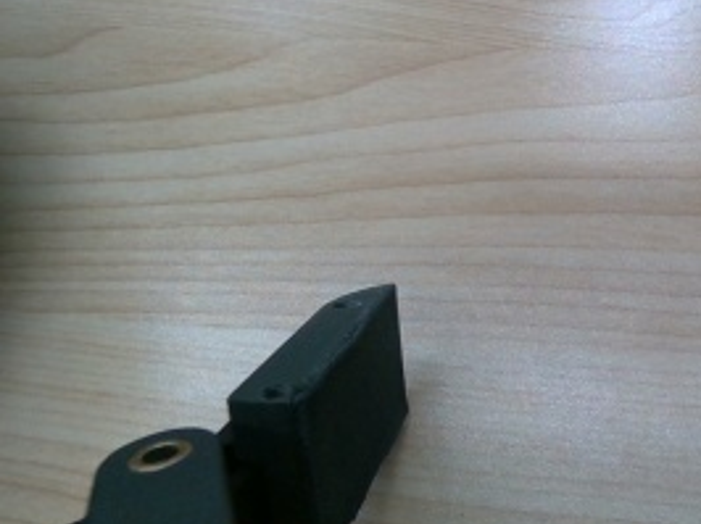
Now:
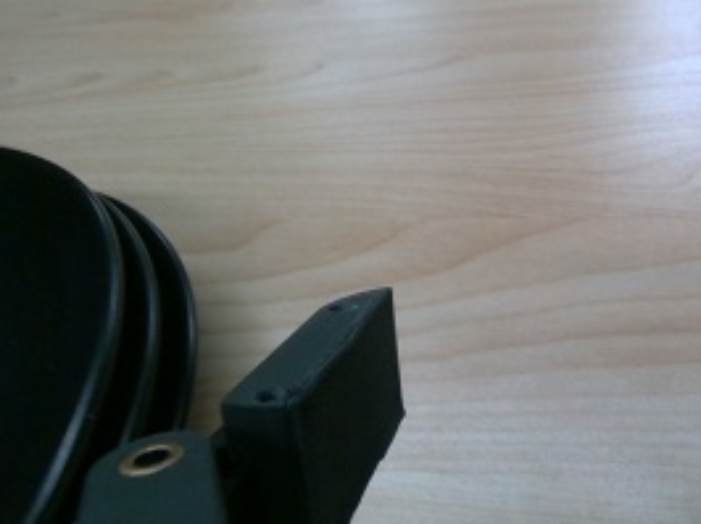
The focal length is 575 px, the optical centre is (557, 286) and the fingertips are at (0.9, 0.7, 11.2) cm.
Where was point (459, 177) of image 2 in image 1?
out of view
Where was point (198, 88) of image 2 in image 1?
out of view
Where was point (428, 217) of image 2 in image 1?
[313, 35]
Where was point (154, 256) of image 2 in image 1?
out of view
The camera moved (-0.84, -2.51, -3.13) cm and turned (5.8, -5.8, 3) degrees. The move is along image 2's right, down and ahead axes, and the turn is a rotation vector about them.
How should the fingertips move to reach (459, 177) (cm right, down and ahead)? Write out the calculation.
Match in image 1: out of view, so can't triangulate
Depth by eye ≈ 20.9 cm
Right of the camera = (x - centre x) * depth / focal length = (459 - 557) * 20.9 / 575 = -3.6 cm
Down from the camera = (y - centre y) * depth / focal length = (177 - 286) * 20.9 / 575 = -4.0 cm
Offset = (right, down, depth) - fingertips = (-3.6, -4.0, 20.9) - (0.9, 0.7, 11.2) = (-4.5, -4.7, 9.7) cm
If I closed now, would that point be between the fingertips? no
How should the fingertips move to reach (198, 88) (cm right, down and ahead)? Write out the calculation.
Match in image 1: out of view, so can't triangulate
Depth by eye ≈ 26.3 cm
Right of the camera ≈ -16.6 cm
Down from the camera ≈ -9.2 cm
Offset = (right, down, depth) - fingertips = (-16.6, -9.2, 26.3) - (0.9, 0.7, 11.2) = (-17.5, -9.9, 15.1) cm
If I closed now, would that point be between the fingertips? no
